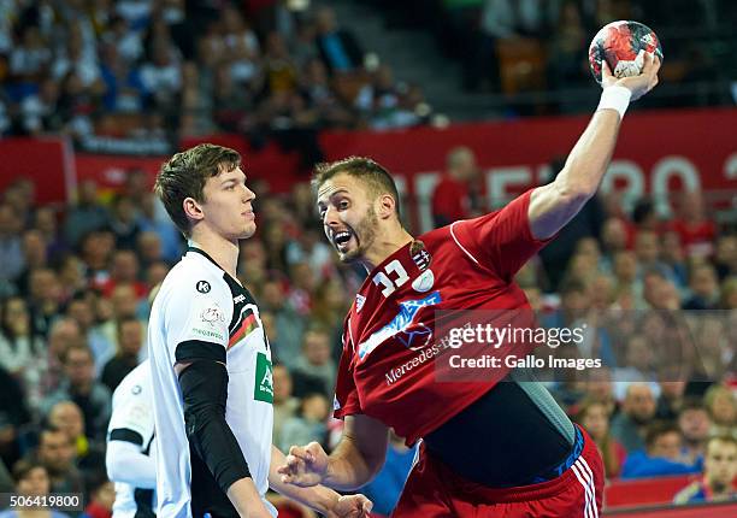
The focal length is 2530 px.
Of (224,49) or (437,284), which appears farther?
(224,49)

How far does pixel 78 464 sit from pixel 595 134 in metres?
8.41

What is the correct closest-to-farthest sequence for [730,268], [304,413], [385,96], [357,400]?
[357,400], [304,413], [730,268], [385,96]

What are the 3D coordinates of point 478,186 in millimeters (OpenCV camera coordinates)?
(1163, -769, 26672)

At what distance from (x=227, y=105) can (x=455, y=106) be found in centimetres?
470

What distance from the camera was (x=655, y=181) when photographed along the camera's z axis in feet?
92.1

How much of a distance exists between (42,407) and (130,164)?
669cm

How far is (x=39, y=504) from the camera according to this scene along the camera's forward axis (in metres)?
13.7

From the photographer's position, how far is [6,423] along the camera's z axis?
1809 centimetres

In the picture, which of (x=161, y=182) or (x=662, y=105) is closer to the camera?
(x=161, y=182)

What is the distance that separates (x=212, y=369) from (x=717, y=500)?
7.16m

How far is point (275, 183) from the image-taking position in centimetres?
2616

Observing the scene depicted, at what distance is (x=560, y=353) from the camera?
18.9 m

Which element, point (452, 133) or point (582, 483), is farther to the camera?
point (452, 133)

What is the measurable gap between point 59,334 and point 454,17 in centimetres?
1593

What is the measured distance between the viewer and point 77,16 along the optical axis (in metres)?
28.2

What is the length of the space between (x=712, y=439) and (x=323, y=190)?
25.3 feet

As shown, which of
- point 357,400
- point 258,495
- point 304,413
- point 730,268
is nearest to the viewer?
point 258,495

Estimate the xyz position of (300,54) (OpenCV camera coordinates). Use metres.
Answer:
(-0.84, -2.51, 31.09)

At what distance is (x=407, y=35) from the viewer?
35094 millimetres

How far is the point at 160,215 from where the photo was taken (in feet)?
78.5

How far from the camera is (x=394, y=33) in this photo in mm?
35094

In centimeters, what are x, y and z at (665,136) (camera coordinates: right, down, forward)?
(330, -136, 2808)
